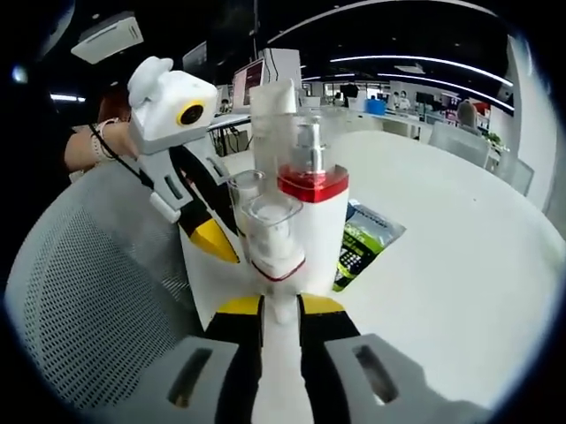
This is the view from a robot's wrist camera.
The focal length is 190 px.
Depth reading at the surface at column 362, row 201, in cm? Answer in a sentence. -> Looking through the camera, the surface at column 362, row 201 is about 31.1 cm away.
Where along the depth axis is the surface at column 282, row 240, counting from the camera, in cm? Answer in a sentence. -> From the viewpoint of this photo, the surface at column 282, row 240 is 10.1 cm away.
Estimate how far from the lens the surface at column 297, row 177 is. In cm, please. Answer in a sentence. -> The surface at column 297, row 177 has a depth from the camera of 10.2 cm.
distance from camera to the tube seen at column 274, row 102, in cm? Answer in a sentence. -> From the lens, the tube seen at column 274, row 102 is about 11.0 cm away.
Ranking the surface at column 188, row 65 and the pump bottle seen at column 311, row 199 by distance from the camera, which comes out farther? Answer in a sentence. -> Given the surface at column 188, row 65 and the pump bottle seen at column 311, row 199, the farther one from the lens is the surface at column 188, row 65.
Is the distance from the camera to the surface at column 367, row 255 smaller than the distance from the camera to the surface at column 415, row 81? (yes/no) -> yes
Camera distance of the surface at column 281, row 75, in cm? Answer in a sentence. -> Along the camera's viewing axis, the surface at column 281, row 75 is 346.2 cm out.
